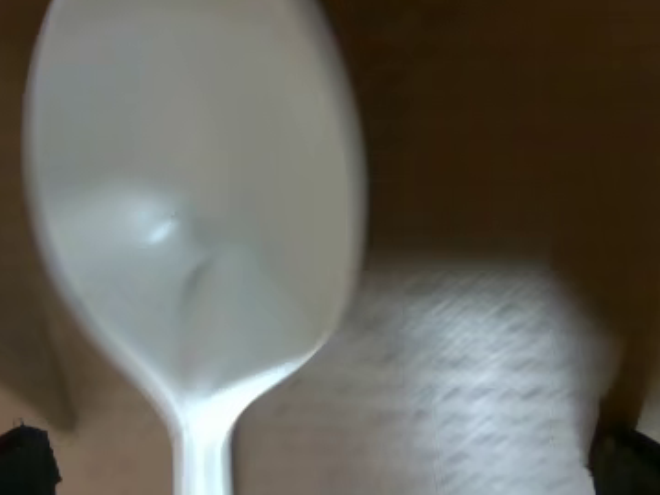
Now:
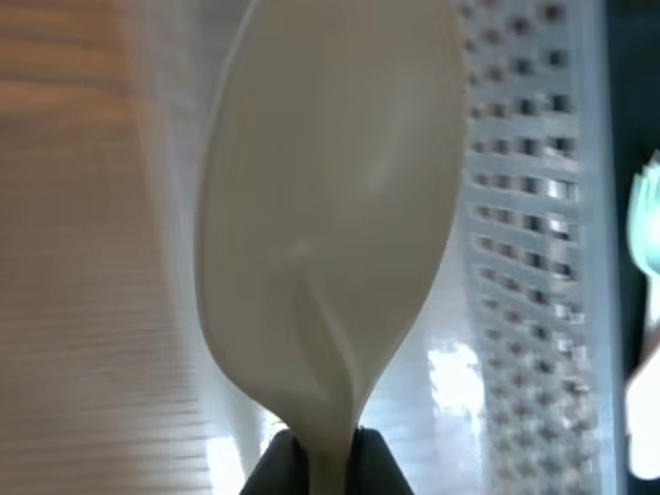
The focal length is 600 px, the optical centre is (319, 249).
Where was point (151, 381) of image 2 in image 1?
out of view
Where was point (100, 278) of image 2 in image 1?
out of view
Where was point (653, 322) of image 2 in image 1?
out of view
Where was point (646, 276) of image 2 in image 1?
out of view
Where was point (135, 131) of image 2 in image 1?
out of view
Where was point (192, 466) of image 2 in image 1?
out of view
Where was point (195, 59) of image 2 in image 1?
out of view
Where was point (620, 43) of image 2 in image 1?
out of view
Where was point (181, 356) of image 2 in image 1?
out of view
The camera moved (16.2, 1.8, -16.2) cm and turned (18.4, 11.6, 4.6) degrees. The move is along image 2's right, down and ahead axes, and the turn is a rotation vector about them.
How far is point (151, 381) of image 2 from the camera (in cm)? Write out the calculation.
In image 1: out of view, so can't triangulate
Depth: about 26.2 cm
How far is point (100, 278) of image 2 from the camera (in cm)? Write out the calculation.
In image 1: out of view, so can't triangulate
Depth: about 25.1 cm
